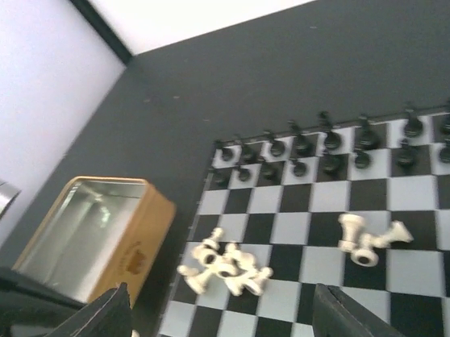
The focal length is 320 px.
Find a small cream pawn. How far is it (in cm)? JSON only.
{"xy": [364, 257], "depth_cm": 22.9}
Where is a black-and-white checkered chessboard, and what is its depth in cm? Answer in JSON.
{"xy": [283, 221], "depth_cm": 29.2}
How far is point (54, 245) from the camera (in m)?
0.461
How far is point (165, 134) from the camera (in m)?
0.516
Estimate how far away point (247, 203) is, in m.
0.326
